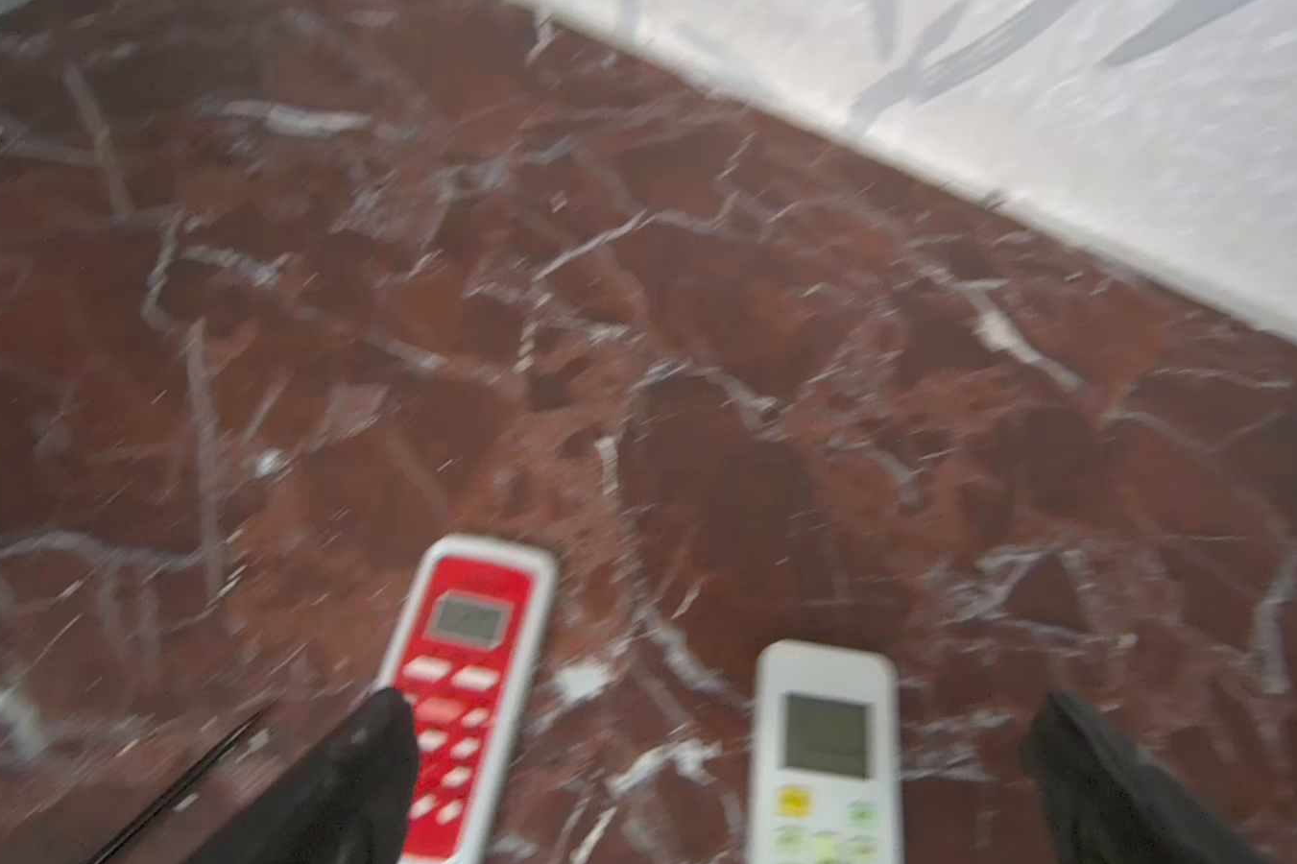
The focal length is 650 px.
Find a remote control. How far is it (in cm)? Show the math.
Position in the image: (826, 853)
Endpoints: (751, 780), (900, 780)
Apparent size = 900 - 751 = 149 px
Physical size: about 5.8 cm
Distance = focal length * physical size / apparent size = 650 * 5.8 / 149 = 25.3 cm
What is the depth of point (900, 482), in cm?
33.5
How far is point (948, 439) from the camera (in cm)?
35.1
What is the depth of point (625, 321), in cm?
36.7
